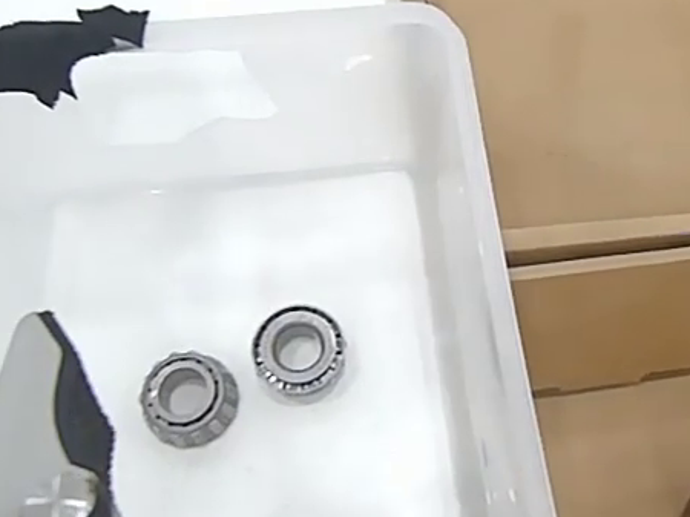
Prompt: How about the bearings, does it exceed 7 cm across? (Y/N)
Response: N

Prompt: The bearings — depth? Reply in plain English.
Response: The depth at the bearings is 30.2 cm.

